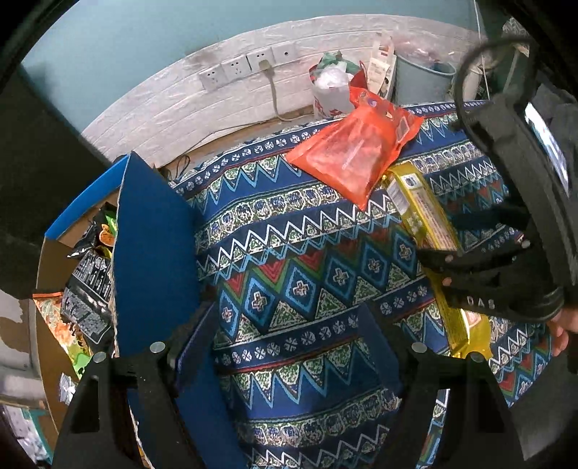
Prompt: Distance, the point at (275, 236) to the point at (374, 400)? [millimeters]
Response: 170 mm

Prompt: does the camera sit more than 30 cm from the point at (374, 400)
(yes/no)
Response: no

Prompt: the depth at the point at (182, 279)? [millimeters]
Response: 182 mm

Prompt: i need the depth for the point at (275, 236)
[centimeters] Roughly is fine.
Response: 20 cm

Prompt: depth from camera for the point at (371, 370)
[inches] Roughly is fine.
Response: 6 in

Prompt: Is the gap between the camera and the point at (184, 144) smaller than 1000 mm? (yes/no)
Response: yes

